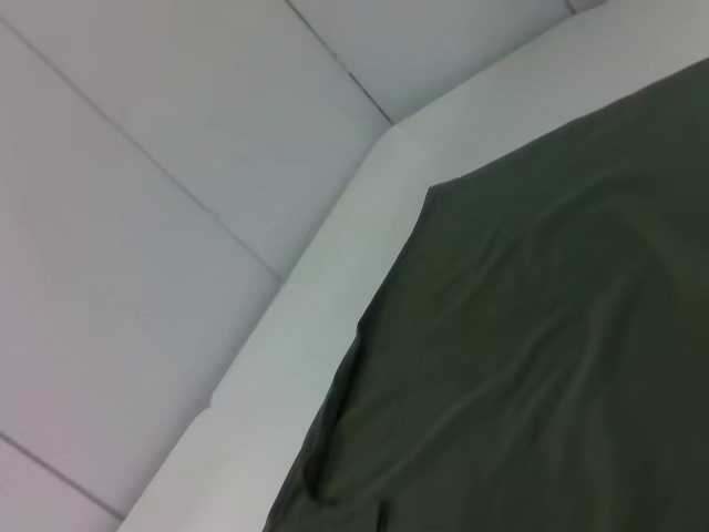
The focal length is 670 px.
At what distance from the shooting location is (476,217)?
0.67 meters

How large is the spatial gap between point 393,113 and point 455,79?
14.8 cm

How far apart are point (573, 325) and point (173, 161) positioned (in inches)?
25.64

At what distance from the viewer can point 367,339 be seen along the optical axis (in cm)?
64.9

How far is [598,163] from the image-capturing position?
571 millimetres

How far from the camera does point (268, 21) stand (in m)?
1.06

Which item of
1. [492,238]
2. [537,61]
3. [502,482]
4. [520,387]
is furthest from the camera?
[537,61]

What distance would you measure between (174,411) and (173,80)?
0.46 m

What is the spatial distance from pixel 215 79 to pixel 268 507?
0.65 m

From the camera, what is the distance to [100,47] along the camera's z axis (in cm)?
88.6

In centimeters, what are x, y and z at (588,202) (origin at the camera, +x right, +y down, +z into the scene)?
(18.2, -5.3, 53.8)

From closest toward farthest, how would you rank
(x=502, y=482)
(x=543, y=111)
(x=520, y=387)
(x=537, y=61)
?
(x=502, y=482) < (x=520, y=387) < (x=543, y=111) < (x=537, y=61)

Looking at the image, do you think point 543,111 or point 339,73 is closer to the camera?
point 543,111

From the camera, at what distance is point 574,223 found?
1.745 ft

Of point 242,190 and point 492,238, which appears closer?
point 492,238

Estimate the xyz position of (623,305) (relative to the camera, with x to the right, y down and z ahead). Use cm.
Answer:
(16.5, 2.3, 42.3)

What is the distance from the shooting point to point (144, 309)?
2.837 ft

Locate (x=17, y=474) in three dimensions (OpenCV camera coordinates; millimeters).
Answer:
(-375, 225, 739)

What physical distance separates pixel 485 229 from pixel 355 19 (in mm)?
557

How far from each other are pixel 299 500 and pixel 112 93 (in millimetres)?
620

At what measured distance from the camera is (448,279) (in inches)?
24.35

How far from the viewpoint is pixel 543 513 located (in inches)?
13.89

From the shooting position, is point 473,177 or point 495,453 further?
point 473,177
